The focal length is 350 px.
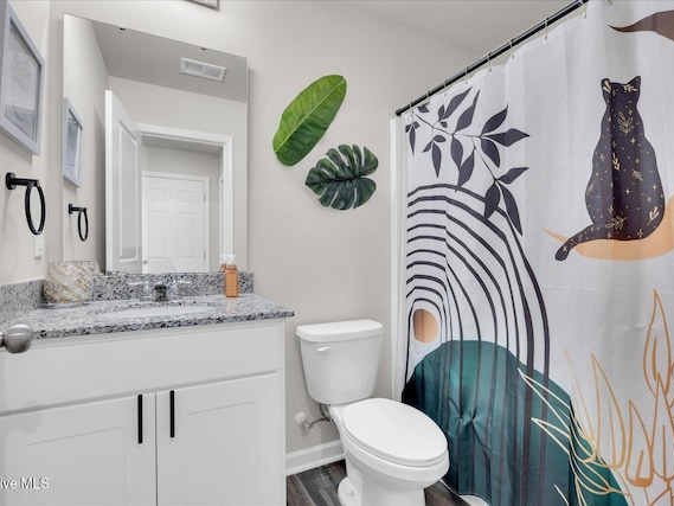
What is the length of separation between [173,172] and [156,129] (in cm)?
19

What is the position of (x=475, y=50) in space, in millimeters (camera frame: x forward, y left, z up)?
(2313, -899, 1320)

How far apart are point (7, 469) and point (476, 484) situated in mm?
1612

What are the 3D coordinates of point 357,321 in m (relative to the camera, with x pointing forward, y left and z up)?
(1.86, -0.10, -0.37)

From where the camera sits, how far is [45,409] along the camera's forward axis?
868 mm

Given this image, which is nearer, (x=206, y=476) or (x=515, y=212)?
(x=206, y=476)

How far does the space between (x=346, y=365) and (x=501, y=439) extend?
685 mm

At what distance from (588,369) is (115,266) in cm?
178

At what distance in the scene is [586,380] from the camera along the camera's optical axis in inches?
44.3

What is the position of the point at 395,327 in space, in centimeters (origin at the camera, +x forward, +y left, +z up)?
(207, -34, -44)

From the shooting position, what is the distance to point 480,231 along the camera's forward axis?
4.84 feet

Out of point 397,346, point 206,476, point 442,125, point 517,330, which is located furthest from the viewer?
point 397,346

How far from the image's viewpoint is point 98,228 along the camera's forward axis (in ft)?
4.65

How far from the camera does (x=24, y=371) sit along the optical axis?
2.78 feet

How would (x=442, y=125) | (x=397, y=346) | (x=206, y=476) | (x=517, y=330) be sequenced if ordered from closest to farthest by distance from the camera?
(x=206, y=476) → (x=517, y=330) → (x=442, y=125) → (x=397, y=346)

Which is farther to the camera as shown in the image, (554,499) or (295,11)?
(295,11)

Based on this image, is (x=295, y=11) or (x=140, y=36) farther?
(x=295, y=11)

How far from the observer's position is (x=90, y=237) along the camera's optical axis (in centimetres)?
139

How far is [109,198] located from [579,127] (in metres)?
1.76

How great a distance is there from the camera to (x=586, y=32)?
1.11 m

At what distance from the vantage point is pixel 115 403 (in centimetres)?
94

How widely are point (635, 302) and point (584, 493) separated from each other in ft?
2.05

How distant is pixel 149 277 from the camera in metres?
1.48
